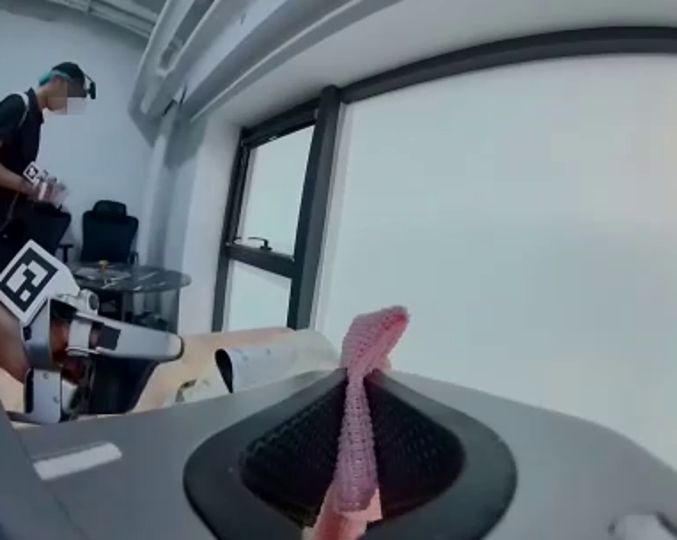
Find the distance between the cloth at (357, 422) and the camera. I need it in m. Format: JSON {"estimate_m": 0.097}
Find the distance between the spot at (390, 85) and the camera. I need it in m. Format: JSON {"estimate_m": 0.949}
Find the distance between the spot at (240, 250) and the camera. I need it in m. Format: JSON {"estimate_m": 1.741}
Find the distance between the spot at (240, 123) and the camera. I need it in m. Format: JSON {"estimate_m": 1.659}
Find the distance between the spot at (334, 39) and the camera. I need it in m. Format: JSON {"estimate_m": 0.766}
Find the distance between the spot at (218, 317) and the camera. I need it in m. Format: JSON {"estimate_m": 1.938}
